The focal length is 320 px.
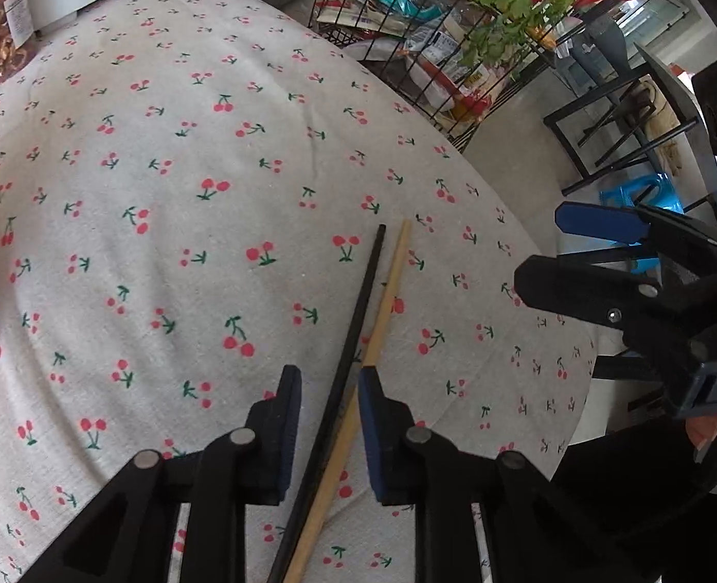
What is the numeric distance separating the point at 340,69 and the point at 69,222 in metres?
0.213

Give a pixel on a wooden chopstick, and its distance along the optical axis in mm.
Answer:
[389, 292], 156 mm

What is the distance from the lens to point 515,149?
97.5 centimetres

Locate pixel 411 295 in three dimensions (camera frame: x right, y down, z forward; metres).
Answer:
(0.027, 0.002, 0.162)

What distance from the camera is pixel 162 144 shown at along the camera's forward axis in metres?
0.135

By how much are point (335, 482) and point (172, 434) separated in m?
0.073

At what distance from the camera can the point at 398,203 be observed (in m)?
0.179

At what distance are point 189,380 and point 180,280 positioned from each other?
44mm

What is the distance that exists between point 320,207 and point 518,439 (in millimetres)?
182

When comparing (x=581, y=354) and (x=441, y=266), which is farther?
(x=581, y=354)

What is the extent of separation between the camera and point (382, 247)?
166mm

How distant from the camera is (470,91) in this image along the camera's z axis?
308 mm

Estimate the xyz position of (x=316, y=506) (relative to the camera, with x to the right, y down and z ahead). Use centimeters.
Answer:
(-1.6, 9.3, 11.4)

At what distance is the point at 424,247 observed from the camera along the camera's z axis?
0.175 metres

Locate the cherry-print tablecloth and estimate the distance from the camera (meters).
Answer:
(163,179), 0.131 meters

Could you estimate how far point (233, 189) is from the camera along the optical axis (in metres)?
0.145

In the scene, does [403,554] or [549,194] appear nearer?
[403,554]

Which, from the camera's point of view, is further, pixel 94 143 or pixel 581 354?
pixel 581 354

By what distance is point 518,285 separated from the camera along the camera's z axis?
0.328ft
